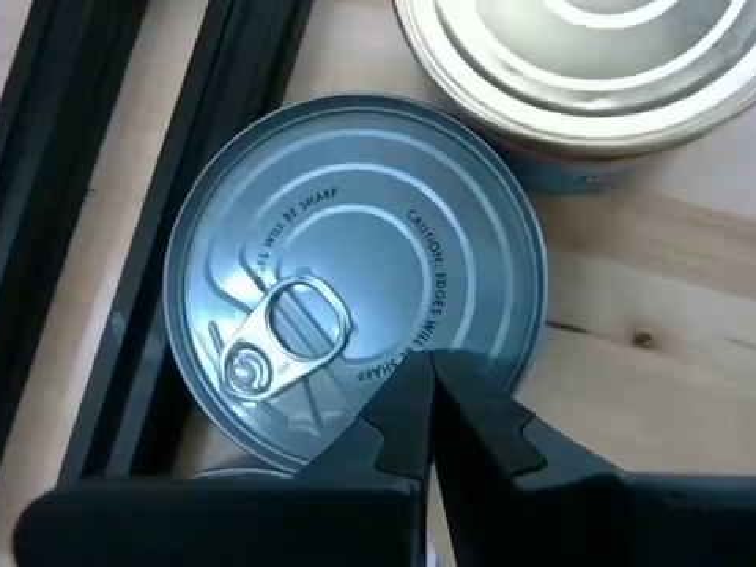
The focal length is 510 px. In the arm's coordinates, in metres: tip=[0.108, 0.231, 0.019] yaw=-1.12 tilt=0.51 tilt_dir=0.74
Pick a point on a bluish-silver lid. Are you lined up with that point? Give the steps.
Bluish-silver lid: at (358, 251)
Where the gripper would land: (442, 372)
Gap right in the picture ≈ -0.016 m
Gap up in the picture ≈ 0.028 m
Picture right, in the arm's axes = (cos(yaw), sin(yaw)) = (cos(-1.12), sin(-1.12)) = (0.436, -0.900)
Picture up, in the arm's axes = (-sin(yaw), cos(yaw)) = (0.900, 0.436)
Move = gap right * picture right + gap up * picture up = -0.016 * (0.436, -0.900) + 0.028 * (0.900, 0.436) = (0.018, 0.027) m
Target = tip + move = (0.108, 0.231) + (0.018, 0.027) = (0.126, 0.258) m
Length of the move = sqrt(0.018^2 + 0.027^2) = 0.032 m
Lined up (within 0.02 m)? 0.032 >= 0.02, so no
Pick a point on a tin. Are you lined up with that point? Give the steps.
Tin: at (596, 79)
Where the gripper would land: (442, 372)
Gap right in the picture ≈ 0.033 m
Gap up in the picture ≈ 0.057 m
Picture right, in the arm's axes = (cos(yaw), sin(yaw)) = (cos(-1.12), sin(-1.12)) = (0.436, -0.900)
Picture up, in the arm's axes = (-sin(yaw), cos(yaw)) = (0.900, 0.436)
Move = gap right * picture right + gap up * picture up = 0.033 * (0.436, -0.900) + 0.057 * (0.900, 0.436) = (0.066, -0.005) m
Target = tip + move = (0.108, 0.231) + (0.066, -0.005) = (0.174, 0.226) m
Length of the move = sqrt(0.066^2 + (-0.005)^2) = 0.066 m
Lined up (within 0.02 m)? 0.066 >= 0.02, so no
